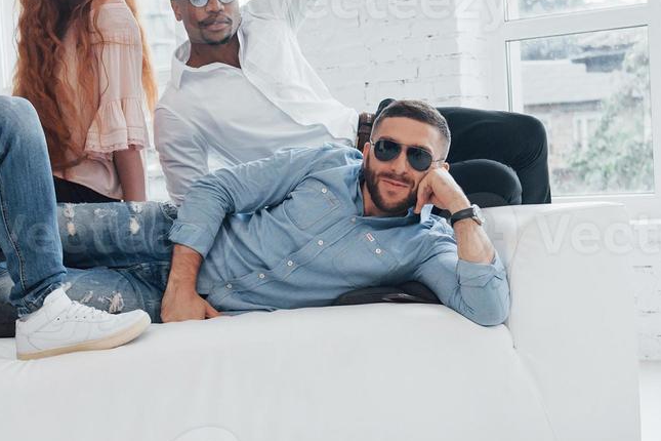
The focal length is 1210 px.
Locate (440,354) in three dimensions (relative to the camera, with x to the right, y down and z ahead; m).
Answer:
(0.22, 0.27, 2.45)

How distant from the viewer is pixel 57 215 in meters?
2.53

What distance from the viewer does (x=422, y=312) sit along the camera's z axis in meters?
2.46

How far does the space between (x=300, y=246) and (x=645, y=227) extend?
6.81ft

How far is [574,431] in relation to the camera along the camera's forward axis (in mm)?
2550

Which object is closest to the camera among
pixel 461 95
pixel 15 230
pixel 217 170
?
pixel 15 230

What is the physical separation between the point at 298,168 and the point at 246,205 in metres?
0.15

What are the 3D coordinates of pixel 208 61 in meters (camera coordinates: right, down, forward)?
(-0.32, -0.42, 3.18)

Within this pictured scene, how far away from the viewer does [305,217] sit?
8.49 feet

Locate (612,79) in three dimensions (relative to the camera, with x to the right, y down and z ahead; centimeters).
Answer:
(105, -53, 462)

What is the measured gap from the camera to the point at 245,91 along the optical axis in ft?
10.3

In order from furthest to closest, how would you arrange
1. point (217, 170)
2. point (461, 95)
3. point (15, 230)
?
point (461, 95) → point (217, 170) → point (15, 230)

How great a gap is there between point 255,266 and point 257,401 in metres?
0.36

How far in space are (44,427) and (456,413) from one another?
825 mm

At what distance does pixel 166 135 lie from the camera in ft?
10.3

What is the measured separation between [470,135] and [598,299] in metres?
0.72

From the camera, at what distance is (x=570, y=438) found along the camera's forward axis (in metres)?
2.55

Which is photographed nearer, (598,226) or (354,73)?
(598,226)

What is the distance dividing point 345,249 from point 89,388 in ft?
2.06

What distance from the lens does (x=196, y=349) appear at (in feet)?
7.60

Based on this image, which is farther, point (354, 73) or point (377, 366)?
point (354, 73)

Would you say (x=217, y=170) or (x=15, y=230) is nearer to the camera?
(x=15, y=230)

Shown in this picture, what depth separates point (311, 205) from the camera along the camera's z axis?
260 centimetres
